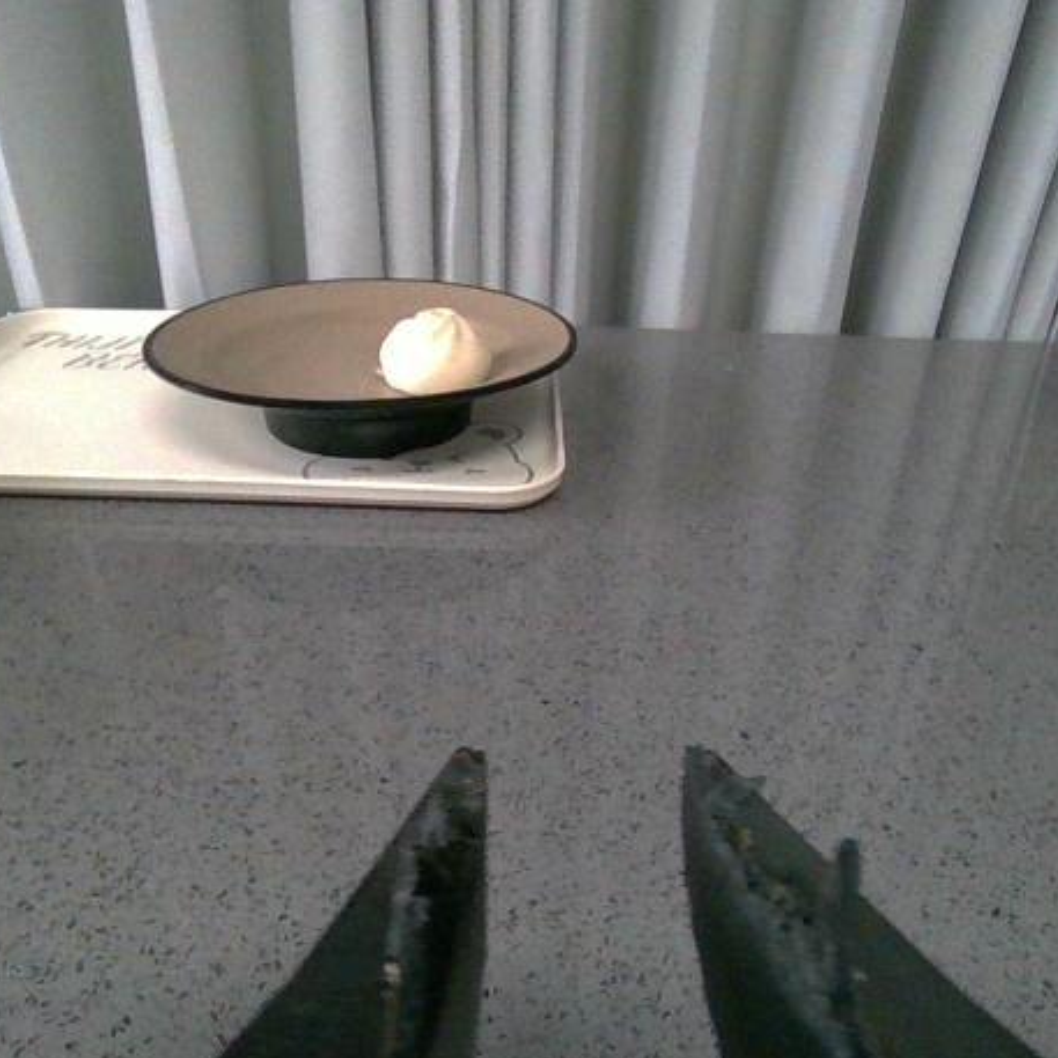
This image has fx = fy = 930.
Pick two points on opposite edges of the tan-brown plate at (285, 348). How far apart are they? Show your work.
Actual span ~ 19.6 cm
Edge pixels: (151, 368), (559, 368)
Span in pixels = 559 - 151 = 408 px
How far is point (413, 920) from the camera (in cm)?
7.1
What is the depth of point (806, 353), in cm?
66.0
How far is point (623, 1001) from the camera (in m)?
0.213
